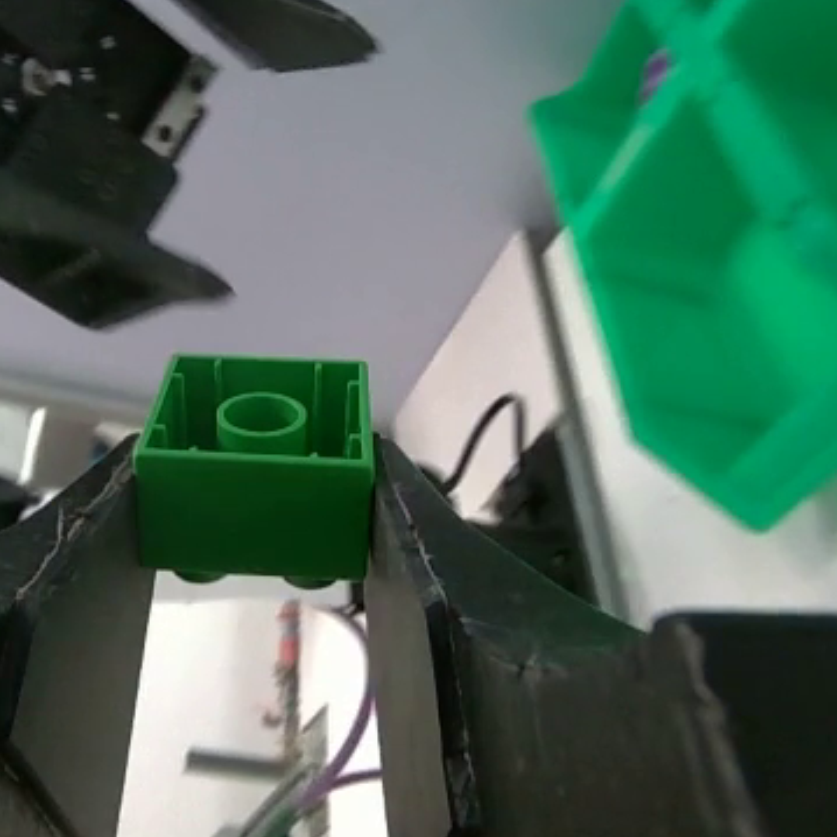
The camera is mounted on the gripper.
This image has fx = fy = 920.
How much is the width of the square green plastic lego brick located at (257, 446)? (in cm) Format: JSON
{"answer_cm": 3.1}
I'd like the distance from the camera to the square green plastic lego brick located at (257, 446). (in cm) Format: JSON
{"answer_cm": 12.7}
